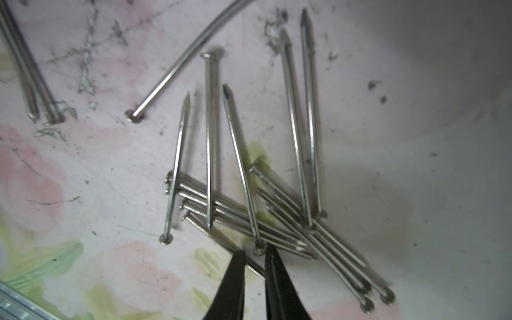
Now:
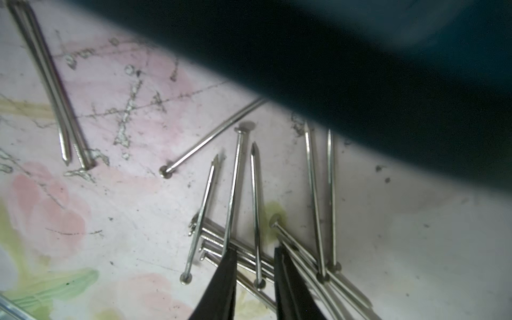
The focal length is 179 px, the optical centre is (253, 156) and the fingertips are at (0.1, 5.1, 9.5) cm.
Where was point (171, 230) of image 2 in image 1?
[149, 189]
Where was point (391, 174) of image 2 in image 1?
[387, 91]
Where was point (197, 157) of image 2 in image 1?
[166, 96]
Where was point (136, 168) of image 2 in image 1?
[104, 118]
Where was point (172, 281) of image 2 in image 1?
[156, 249]
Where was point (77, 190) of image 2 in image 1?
[49, 152]
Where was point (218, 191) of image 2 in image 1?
[193, 136]
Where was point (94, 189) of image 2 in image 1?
[66, 149]
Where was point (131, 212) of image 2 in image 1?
[106, 171]
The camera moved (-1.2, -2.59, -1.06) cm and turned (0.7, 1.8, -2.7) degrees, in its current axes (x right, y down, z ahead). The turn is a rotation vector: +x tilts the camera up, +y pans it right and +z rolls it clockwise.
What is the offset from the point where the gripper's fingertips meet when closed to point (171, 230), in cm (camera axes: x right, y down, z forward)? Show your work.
Same point in image 1: (149, 189)
Lens distortion: small
With the camera's turn undone = (149, 189) rotated by (-0.7, -1.8, 2.7) degrees = (140, 187)
Disparity in y = 187 - 230 = -43 px
Pixels from centre = 187 - 156 = 31 px
Depth = (focal length × move down - pixels from centre × move ahead) / disparity = (179 × (-2.59) - 31 × (-1.06)) / (-43) = (-463.61 - (-32.86)) / (-43) = -430.75 / (-43) = 10.0 cm
Right of the camera ≈ -4.6 cm
Down from the camera ≈ 3.9 cm
From the fingertips = (right, down, depth) - fingertips = (-4.6, 3.9, 10.0) - (0.1, 5.1, 9.5) = (-4.7, -1.2, 0.5) cm
Would the fingertips close on that exact spot? maybe
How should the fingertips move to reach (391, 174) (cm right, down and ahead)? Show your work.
Same point in image 1: (387, 91)
Lens distortion: small
With the camera's turn undone = (387, 91) rotated by (-0.7, -1.8, 2.7) degrees = (381, 101)
Disparity in y = 101 - 174 = -73 px
Pixels from centre = 101 - 156 = -55 px
Depth = (focal length × move down - pixels from centre × move ahead) / disparity = (179 × (-2.59) - (-55) × (-1.06)) / (-73) = (-463.61 - 58.3) / (-73) = -521.91 / (-73) = 7.1 cm
Right of the camera = (x - centre x) × depth / focal length = (391 - 253) × 7.1 / 179 = 5.5 cm
Down from the camera = (y - centre y) × depth / focal length = (174 - 156) × 7.1 / 179 = 0.7 cm
From the fingertips = (right, down, depth) - fingertips = (5.5, 0.7, 7.1) - (0.1, 5.1, 9.5) = (5.4, -4.4, -2.4) cm
Would the fingertips close on that exact spot? no
